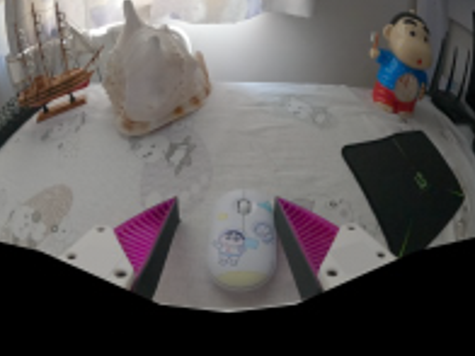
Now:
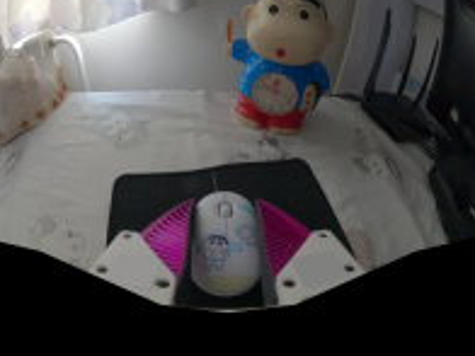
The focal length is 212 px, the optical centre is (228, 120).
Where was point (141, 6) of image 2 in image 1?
[261, 6]
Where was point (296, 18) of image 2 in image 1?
[423, 40]
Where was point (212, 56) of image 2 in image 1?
[316, 58]
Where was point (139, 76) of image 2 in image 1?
[247, 73]
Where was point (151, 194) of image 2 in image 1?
[371, 156]
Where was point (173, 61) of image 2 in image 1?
[282, 61]
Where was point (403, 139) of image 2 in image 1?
[457, 121]
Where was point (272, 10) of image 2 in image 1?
[412, 34]
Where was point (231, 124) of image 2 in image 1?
[378, 110]
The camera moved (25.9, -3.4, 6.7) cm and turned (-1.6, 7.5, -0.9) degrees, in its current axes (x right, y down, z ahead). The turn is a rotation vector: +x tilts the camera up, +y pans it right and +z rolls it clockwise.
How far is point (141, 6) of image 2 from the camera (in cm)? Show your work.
Same point in image 1: (261, 6)
Lens distortion: too large to triangulate
Depth by eye ~ 46.7 cm
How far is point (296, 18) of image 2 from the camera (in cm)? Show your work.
Same point in image 1: (423, 40)
Lens distortion: too large to triangulate
Depth by eye ~ 21.0 cm
